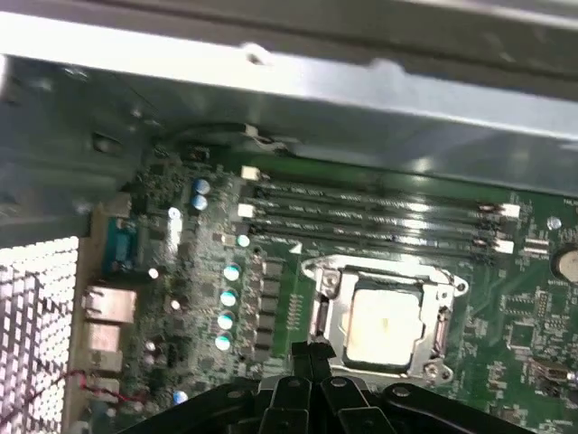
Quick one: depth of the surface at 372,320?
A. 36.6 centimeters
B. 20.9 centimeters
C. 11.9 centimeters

B. 20.9 centimeters

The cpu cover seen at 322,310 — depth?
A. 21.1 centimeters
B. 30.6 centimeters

A. 21.1 centimeters

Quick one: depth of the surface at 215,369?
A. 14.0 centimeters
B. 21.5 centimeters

B. 21.5 centimeters

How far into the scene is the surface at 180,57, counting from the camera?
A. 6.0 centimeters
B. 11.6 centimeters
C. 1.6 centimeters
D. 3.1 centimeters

A. 6.0 centimeters

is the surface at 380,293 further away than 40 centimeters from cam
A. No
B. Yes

A. No

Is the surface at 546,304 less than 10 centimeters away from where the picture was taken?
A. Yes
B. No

B. No

